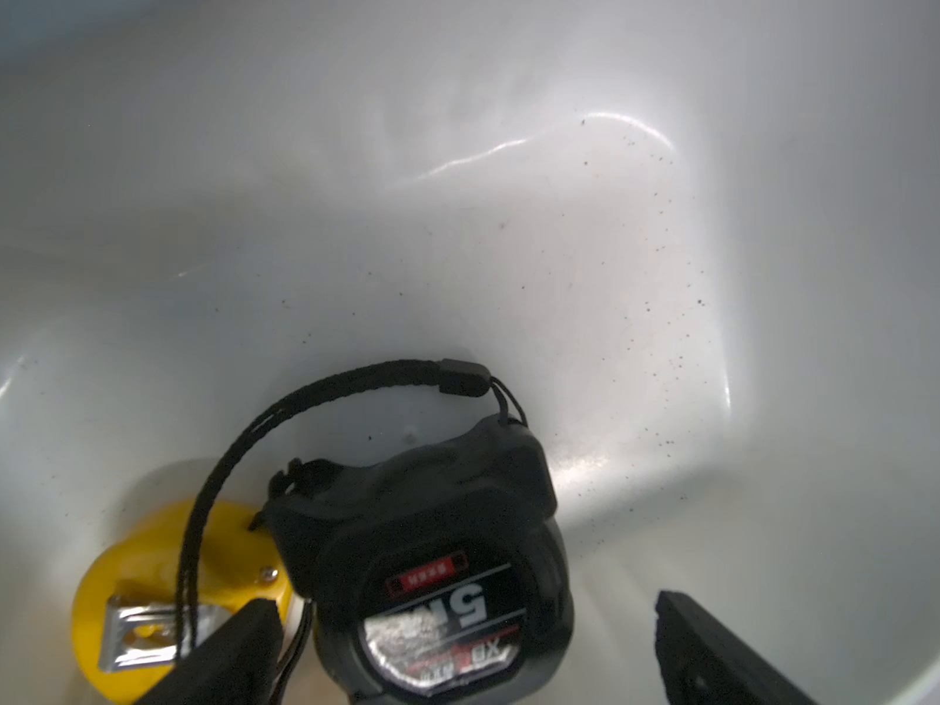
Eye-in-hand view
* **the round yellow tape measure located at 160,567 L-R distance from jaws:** 8.0 cm to the left
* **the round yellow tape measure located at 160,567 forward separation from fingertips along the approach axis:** 0.9 cm
